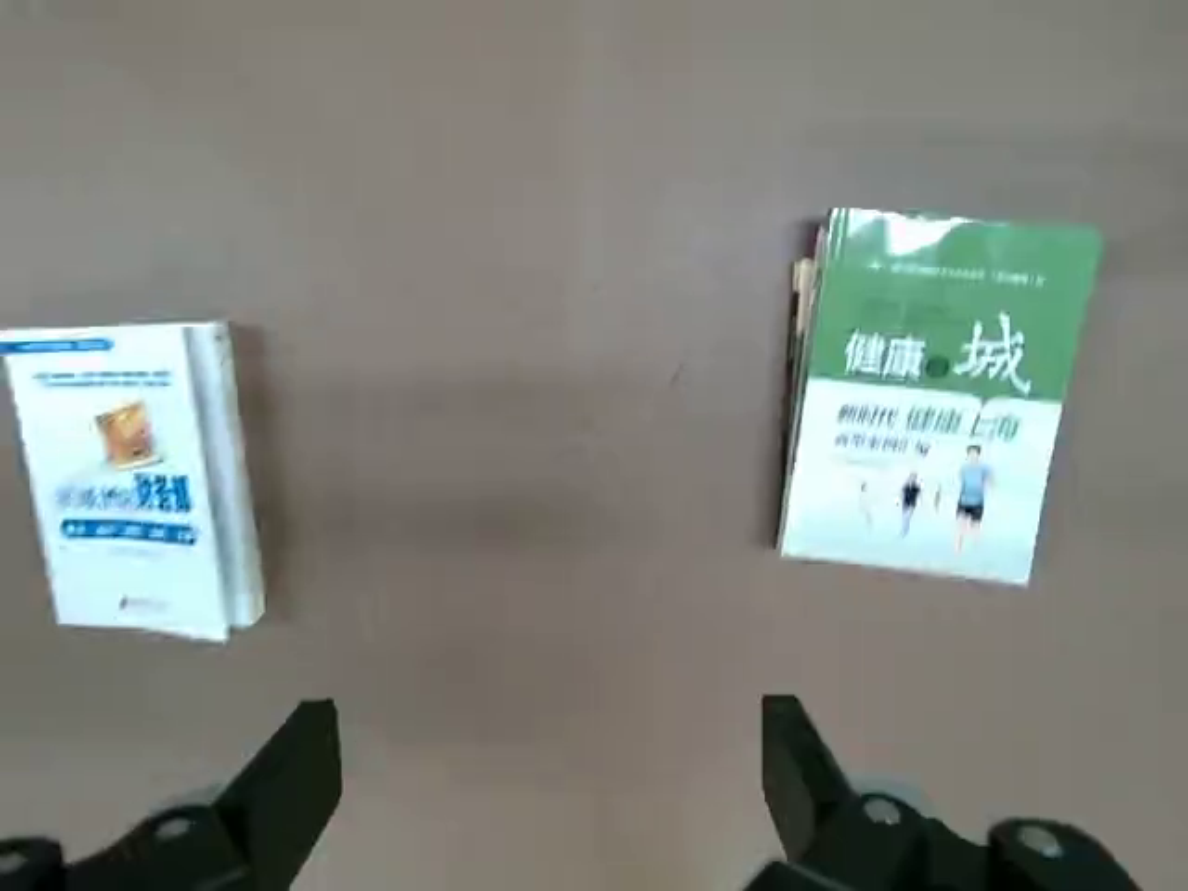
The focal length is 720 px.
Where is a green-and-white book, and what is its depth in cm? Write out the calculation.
Pixel: (938, 394)
Edge pixels: (910, 573), (953, 215)
Apparent size = sqrt((953 - 910)^2 + (573 - 215)^2) = 361 px
True size: about 24.4 cm
Depth = focal length * true size / apparent size = 720 * 24.4 / 361 = 48.7 cm
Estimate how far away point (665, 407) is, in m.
0.54
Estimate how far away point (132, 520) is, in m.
0.54
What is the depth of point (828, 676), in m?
0.57
